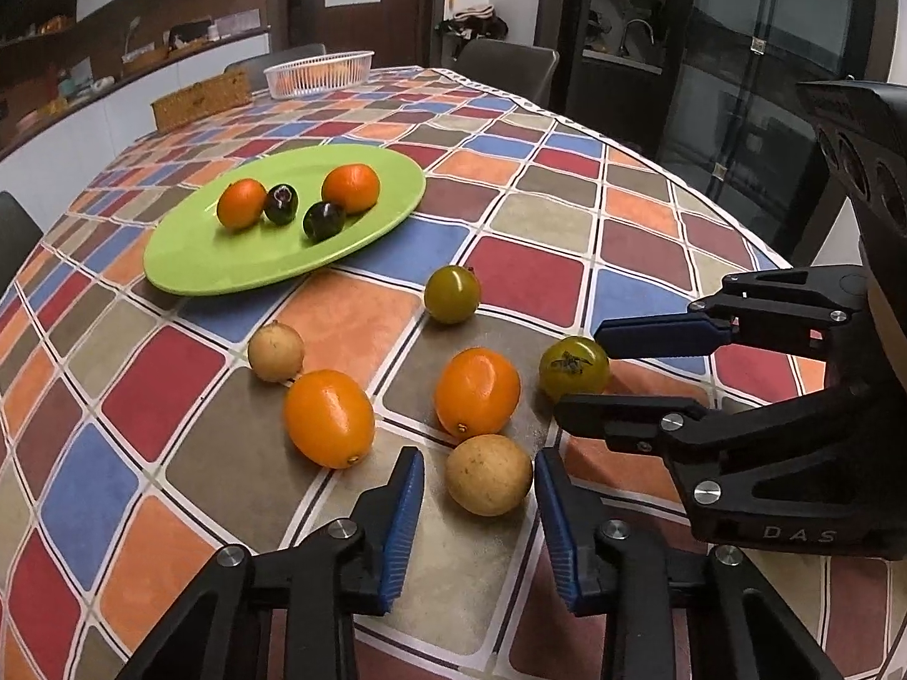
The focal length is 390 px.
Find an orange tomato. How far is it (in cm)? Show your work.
Position in the image: (477, 393)
Edges: (450, 434), (502, 356)
Size in the image = sqrt((502 - 450)^2 + (434 - 356)^2) = 94 px
Real size: about 3.4 cm
Distance = focal length * real size / size in the image = 390 * 3.4 / 94 = 14.1 cm
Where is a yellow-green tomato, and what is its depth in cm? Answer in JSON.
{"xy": [574, 365], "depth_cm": 14.5}
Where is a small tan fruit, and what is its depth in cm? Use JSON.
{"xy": [488, 475], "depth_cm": 11.4}
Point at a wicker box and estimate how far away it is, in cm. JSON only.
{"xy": [224, 92], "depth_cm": 57.9}
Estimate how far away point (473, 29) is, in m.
1.46
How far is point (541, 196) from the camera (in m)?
0.29
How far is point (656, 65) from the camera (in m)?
2.09
